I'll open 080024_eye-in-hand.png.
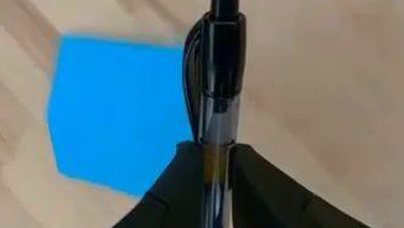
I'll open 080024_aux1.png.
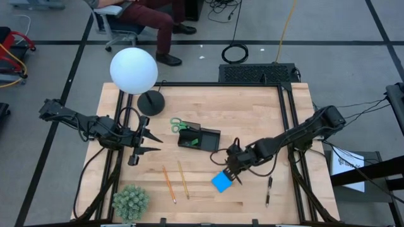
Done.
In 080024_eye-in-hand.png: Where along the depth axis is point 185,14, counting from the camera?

That's 0.17 m.

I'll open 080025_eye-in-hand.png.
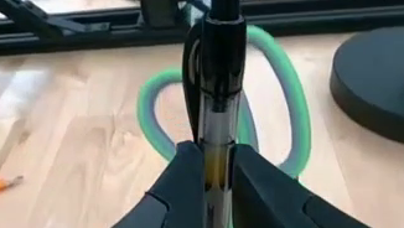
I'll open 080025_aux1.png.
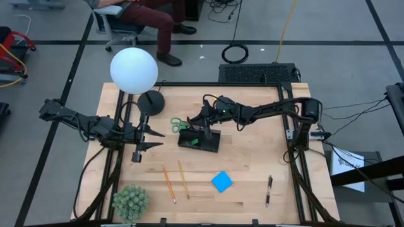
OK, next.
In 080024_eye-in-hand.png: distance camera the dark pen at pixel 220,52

Roughly 0.09 m.

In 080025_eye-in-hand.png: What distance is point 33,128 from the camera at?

Maybe 0.38 m.

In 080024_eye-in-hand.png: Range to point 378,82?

Roughly 0.15 m.

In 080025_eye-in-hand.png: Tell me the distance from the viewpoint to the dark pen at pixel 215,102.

0.10 m or so.

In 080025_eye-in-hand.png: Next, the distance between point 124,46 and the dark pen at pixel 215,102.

0.40 m

